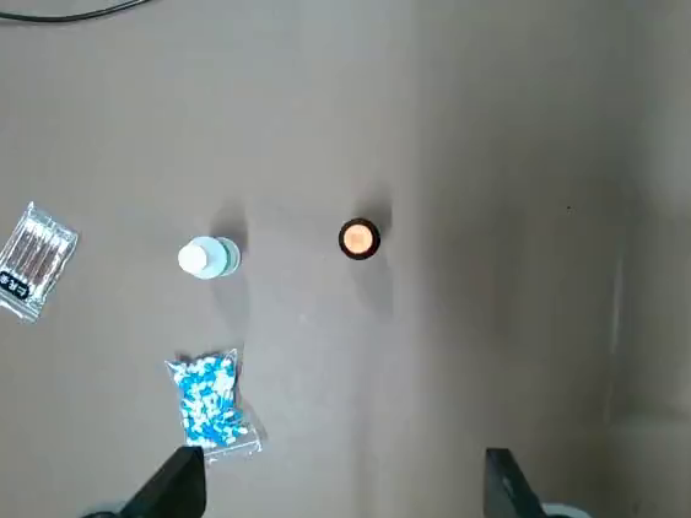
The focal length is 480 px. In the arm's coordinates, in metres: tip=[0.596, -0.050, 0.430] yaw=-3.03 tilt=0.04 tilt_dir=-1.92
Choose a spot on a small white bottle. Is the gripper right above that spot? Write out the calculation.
Small white bottle: at (208, 257)
Where the gripper would land: (365, 312)
Gap right in the picture: about -0.161 m
Gap up in the picture: about 0.067 m
Picture right, in the arm's axes = (cos(yaw), sin(yaw)) = (cos(-3.03), sin(-3.03)) = (-0.994, -0.111)
Picture up, in the arm's axes = (-sin(yaw), cos(yaw)) = (0.111, -0.994)
Move = gap right * picture right + gap up * picture up = -0.161 * (-0.994, -0.111) + 0.067 * (0.111, -0.994) = (0.167, -0.049) m
New position = tip + move = (0.596, -0.050) + (0.167, -0.049) = (0.763, -0.099) m
Length of the move = sqrt(0.167^2 + (-0.049)^2) = 0.174 m
Lined up (within 0.02 m)? 0.174 >= 0.02, so no
